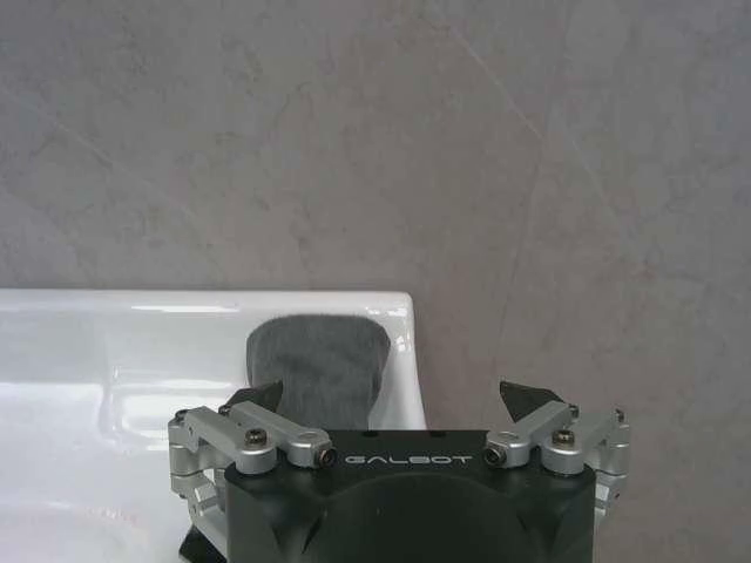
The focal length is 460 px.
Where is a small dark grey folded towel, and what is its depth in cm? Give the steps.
Position in the image: (318, 363)
Endpoints: (247, 372), (383, 372)
Apparent size = 383 - 247 = 136 px
Physical size: about 8.3 cm
Distance = focal length * physical size / apparent size = 460 * 8.3 / 136 = 28.1 cm
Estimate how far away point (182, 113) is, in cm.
26.7
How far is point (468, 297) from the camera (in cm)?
34.4
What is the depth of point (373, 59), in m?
0.257
